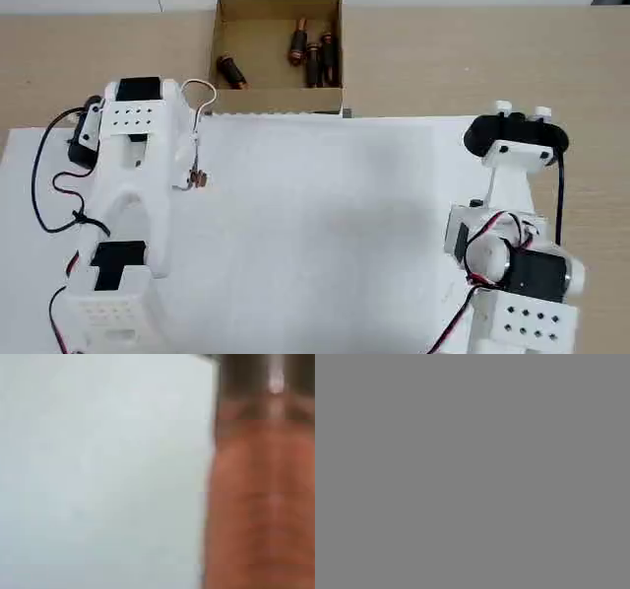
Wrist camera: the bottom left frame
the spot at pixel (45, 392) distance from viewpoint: 145 mm
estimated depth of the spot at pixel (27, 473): 159 mm
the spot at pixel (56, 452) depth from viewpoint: 155 mm
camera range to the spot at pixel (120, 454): 155 mm
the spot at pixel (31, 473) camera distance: 159 mm
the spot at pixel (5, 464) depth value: 157 mm
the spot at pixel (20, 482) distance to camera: 160 mm
